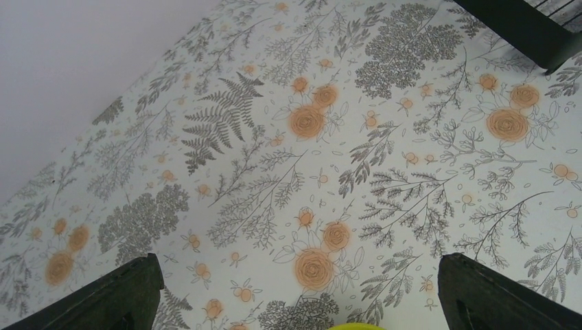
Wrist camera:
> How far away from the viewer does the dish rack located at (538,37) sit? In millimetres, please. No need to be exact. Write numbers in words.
two hundred ninety-five millimetres
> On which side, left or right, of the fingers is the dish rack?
right
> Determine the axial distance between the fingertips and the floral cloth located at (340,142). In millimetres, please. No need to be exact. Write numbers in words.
two hundred fifty-seven millimetres
